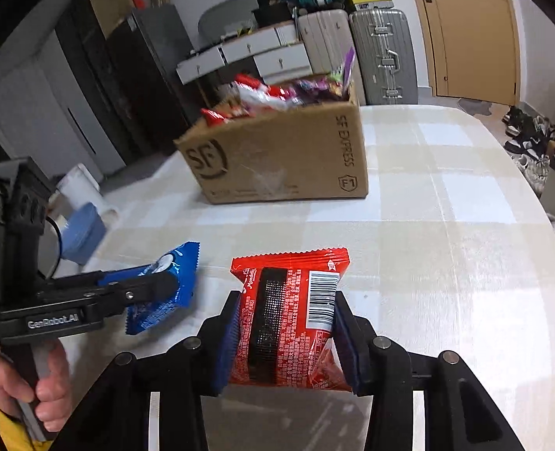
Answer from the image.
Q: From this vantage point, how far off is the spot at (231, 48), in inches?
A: The spot at (231, 48) sits 52.5 in from the camera.
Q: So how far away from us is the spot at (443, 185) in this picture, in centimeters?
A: The z-distance from the camera to the spot at (443, 185) is 22.3 cm.
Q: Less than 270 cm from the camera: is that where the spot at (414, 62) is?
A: yes
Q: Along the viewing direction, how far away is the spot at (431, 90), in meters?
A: The distance from the camera to the spot at (431, 90) is 1.546 m.
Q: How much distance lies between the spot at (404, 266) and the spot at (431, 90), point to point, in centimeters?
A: The distance separating the spot at (404, 266) and the spot at (431, 90) is roughly 223.4 cm.
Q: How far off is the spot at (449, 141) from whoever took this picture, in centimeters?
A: The spot at (449, 141) lies at roughly 26.7 cm from the camera.
